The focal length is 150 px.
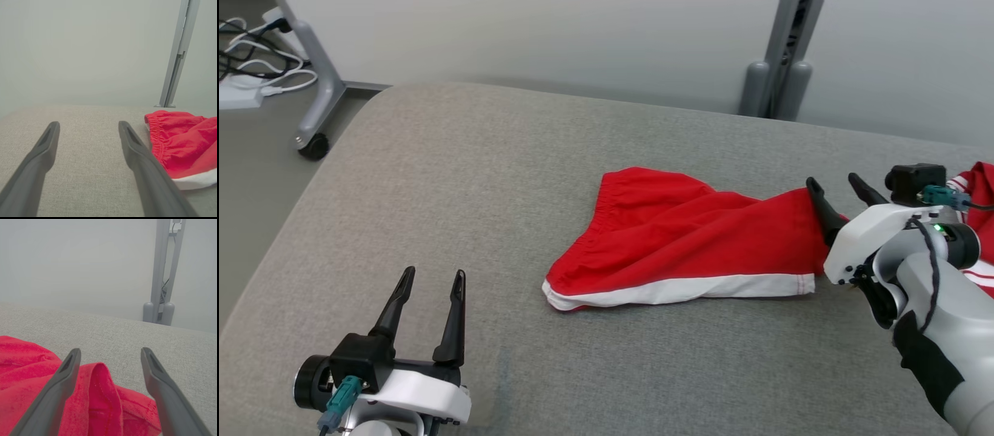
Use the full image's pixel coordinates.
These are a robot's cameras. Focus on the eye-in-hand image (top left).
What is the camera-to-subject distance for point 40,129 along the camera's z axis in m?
0.326

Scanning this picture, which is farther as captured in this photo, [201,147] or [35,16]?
[35,16]

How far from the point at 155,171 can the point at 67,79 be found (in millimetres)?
705

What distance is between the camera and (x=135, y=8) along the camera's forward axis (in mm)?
606

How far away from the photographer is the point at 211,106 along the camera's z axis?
0.797 m

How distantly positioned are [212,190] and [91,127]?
0.236 m

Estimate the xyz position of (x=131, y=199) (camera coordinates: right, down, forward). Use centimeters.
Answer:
(3.1, 12.3, 19.6)

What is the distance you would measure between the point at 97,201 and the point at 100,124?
0.185m

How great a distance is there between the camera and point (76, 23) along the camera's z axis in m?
0.617

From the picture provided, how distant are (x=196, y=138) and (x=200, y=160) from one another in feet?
0.121

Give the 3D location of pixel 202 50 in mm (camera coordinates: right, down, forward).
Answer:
(410, -252, 690)

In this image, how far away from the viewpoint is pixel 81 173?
0.223 m

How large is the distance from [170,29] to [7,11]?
680 millimetres

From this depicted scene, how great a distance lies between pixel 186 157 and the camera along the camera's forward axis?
8.97 inches

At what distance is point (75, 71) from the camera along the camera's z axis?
700 mm

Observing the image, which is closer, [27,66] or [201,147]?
[201,147]

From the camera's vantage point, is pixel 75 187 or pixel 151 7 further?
pixel 151 7

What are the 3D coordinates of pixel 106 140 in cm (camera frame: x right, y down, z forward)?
(-0.4, 6.5, 30.0)

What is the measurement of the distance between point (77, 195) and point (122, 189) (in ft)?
0.206

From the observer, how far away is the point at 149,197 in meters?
0.062

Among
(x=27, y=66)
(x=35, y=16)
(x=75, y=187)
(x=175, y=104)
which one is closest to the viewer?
(x=75, y=187)

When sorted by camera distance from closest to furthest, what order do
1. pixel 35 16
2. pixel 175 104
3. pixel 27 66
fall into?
1. pixel 35 16
2. pixel 27 66
3. pixel 175 104

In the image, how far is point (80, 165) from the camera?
238 millimetres
